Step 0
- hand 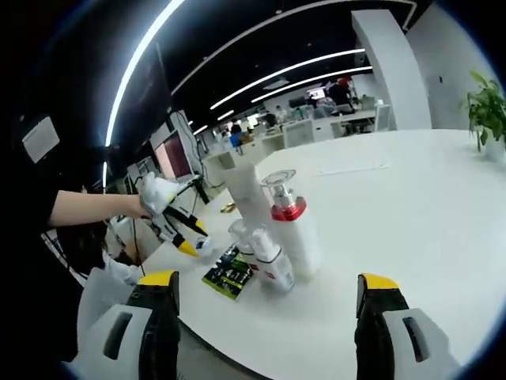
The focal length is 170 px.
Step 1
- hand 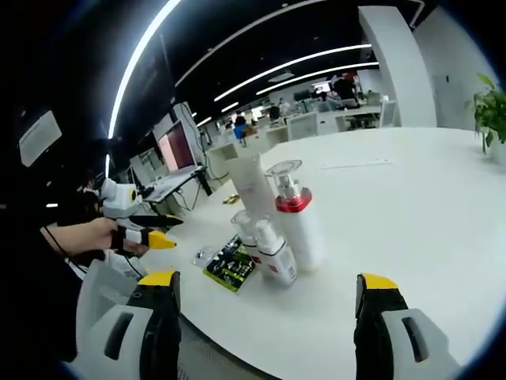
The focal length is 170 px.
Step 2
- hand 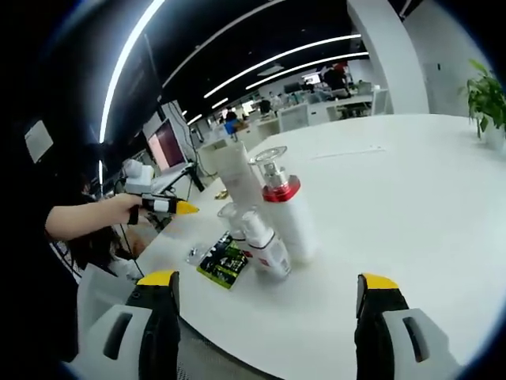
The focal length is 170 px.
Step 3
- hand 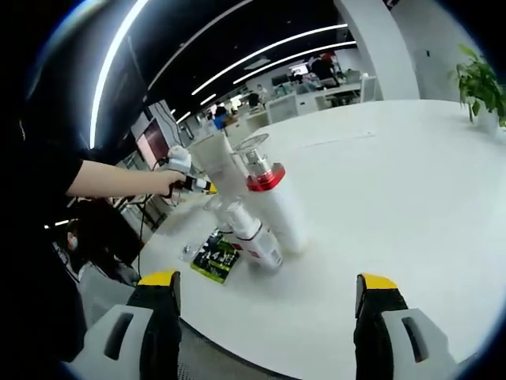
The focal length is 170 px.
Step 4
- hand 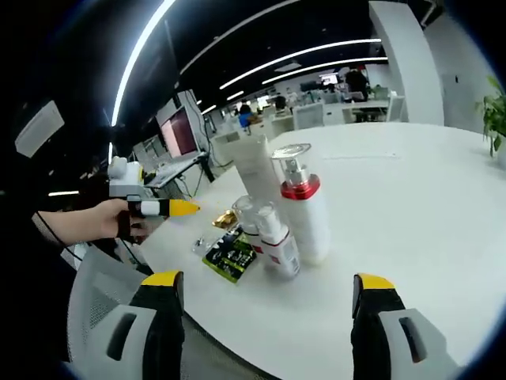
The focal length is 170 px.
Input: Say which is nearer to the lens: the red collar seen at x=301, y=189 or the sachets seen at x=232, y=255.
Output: red collar
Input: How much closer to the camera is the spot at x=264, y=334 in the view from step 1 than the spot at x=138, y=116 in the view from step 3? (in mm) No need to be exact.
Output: 353
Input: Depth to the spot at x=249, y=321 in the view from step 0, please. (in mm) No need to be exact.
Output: 196
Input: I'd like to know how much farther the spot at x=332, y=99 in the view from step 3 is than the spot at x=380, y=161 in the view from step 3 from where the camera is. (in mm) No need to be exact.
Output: 2212
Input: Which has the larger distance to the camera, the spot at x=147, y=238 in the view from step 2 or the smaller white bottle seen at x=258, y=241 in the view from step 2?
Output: spot at x=147, y=238 in the view from step 2
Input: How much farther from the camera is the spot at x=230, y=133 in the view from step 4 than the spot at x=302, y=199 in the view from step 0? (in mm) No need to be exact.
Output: 2865
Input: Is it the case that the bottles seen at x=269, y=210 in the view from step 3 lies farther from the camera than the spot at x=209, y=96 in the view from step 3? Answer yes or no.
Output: no
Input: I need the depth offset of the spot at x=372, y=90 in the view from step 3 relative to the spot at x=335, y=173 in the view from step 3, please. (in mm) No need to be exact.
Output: 952
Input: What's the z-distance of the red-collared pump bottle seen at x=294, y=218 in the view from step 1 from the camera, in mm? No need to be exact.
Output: 186
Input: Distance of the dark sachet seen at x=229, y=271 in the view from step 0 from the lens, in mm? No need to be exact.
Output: 307
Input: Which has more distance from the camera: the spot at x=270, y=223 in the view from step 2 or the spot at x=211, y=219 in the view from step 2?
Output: spot at x=211, y=219 in the view from step 2
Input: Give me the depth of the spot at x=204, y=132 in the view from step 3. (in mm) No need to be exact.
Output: 3073
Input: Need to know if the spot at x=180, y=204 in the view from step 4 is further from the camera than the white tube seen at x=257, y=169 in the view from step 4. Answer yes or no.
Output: yes
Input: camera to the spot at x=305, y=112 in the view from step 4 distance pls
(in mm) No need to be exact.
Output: 1662
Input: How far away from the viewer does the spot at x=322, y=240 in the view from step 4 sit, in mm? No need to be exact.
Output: 198
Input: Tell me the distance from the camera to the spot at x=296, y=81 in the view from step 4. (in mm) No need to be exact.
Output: 4169
